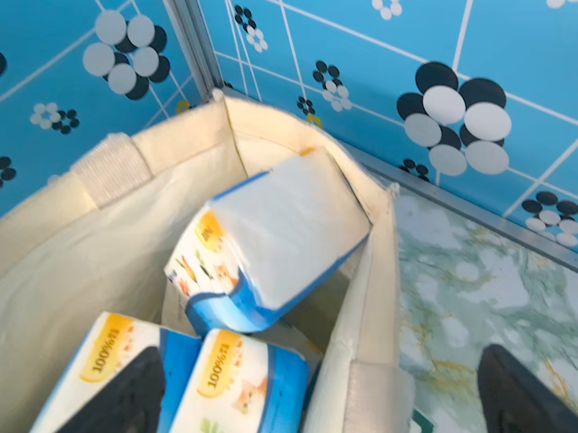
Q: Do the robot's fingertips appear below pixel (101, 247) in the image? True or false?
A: true
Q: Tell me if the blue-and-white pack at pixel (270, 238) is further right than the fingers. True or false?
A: false
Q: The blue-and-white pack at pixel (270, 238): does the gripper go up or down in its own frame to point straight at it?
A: down
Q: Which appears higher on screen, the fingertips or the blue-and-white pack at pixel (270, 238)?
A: the blue-and-white pack at pixel (270, 238)
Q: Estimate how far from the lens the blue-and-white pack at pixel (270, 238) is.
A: 20 centimetres
